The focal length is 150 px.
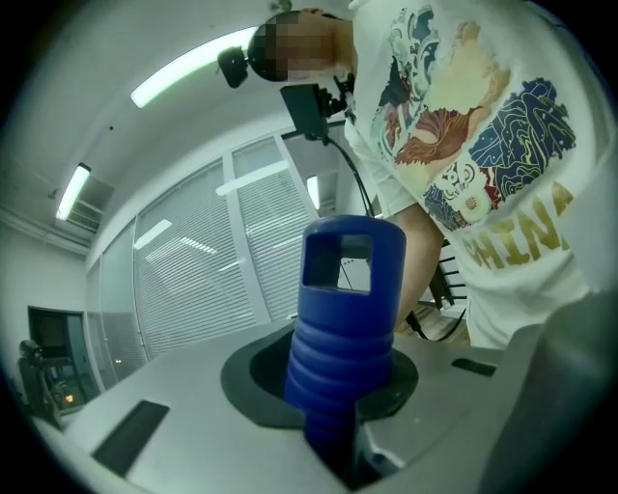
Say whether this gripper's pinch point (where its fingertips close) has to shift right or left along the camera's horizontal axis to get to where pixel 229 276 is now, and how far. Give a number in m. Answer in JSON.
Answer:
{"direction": "left", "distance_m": 0.545}

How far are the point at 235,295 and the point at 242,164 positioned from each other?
3.567ft

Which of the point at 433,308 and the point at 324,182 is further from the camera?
the point at 324,182

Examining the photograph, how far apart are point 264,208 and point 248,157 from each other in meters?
0.61

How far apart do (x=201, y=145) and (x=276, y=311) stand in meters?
1.95

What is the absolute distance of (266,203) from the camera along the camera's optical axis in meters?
0.99

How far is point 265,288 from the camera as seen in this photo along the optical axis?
832 mm

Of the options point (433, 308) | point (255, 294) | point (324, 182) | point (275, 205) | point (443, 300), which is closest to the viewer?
point (255, 294)

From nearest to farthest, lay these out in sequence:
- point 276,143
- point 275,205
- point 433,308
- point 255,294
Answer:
point 255,294, point 275,205, point 276,143, point 433,308

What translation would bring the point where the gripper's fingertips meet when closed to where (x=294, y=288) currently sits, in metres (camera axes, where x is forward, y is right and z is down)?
(0.718, -0.117, 0.200)

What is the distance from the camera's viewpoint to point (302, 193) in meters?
0.99

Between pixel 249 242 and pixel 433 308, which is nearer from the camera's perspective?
pixel 249 242

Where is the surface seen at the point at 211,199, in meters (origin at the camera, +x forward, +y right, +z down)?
(1.046, -0.837, -0.387)

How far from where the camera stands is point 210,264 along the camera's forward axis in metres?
0.89

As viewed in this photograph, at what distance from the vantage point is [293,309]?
2.610ft

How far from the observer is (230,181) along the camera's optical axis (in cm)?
107.1

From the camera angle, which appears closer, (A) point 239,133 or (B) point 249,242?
(B) point 249,242

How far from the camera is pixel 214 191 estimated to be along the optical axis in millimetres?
1068

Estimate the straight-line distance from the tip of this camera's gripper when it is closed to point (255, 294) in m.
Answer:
0.83

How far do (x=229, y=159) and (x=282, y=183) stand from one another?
663mm

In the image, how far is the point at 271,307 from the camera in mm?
801

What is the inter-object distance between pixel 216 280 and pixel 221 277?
0.140 feet

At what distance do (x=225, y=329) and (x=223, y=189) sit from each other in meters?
1.05

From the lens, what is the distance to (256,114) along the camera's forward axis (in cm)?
132.5

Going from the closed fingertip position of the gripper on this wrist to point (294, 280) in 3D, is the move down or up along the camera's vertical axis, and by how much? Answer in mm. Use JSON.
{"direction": "down", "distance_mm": 151}

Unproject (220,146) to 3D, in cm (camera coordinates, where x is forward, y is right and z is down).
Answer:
(121.6, -97.0, -105.1)

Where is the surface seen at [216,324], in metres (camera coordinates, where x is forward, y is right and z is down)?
(0.769, -0.612, 0.505)
